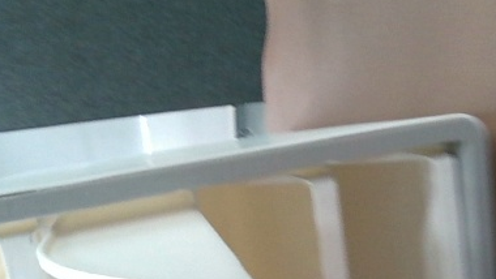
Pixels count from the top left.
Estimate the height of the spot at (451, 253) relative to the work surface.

It's 23 mm up.

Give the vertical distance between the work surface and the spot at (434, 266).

It's 25 mm up.

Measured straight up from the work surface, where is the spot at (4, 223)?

Its height is 227 mm.

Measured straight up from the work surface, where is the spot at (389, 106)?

Its height is 0 mm.

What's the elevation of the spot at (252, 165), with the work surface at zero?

It's 125 mm up.

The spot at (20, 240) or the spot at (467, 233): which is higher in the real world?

It's the spot at (20, 240).

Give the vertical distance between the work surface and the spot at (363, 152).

It's 73 mm up.

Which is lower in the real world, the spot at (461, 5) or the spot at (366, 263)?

It's the spot at (461, 5).

